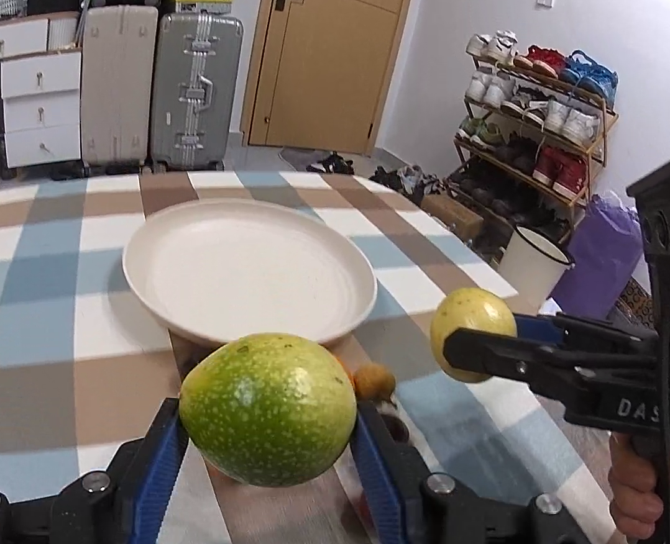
Q1. For my depth test, please say which of the spot at pixel column 206, row 418 and the spot at pixel column 311, row 79 is the farther object.
A1. the spot at pixel column 311, row 79

Q2. For my depth test, please say which of the spot at pixel column 339, row 35 and the spot at pixel column 182, row 28 is the farther object.
A2. the spot at pixel column 339, row 35

Q3. For my depth test, please say which of the spot at pixel column 300, row 276 and the spot at pixel column 444, row 41 is the farther object.
A3. the spot at pixel column 444, row 41

Q4. How far from the spot at pixel column 311, row 79 is the spot at pixel column 444, row 41?
A4. 1.06 metres

Q5. What's the depth of the spot at pixel column 336, row 148 in this frame?
A5. 2.94 metres

